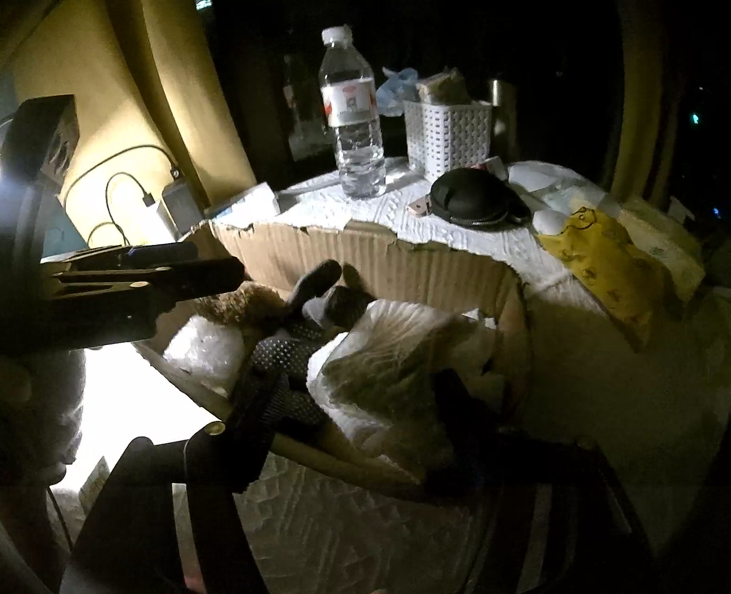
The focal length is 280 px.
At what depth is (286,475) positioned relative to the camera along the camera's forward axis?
0.470 ft

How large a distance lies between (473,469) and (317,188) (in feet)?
1.285

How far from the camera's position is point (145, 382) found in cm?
19.2

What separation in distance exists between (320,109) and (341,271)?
0.467 metres

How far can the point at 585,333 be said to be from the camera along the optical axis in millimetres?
175

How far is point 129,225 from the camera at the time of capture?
0.300m

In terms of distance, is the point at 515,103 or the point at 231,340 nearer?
the point at 231,340

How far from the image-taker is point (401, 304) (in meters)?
0.164

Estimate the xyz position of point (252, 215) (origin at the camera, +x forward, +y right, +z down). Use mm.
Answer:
(330, -140, -105)

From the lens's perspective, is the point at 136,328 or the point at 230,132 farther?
the point at 230,132

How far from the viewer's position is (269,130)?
0.358m

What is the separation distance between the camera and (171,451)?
6.1cm

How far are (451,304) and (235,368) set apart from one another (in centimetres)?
14.6

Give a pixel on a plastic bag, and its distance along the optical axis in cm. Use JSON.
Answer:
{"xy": [393, 360], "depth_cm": 12.7}

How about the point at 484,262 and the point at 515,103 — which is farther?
the point at 515,103

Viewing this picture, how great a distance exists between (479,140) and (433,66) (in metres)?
0.151

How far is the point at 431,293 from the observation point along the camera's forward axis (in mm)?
178

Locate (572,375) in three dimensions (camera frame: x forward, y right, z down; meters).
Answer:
(0.156, 0.152, 0.056)
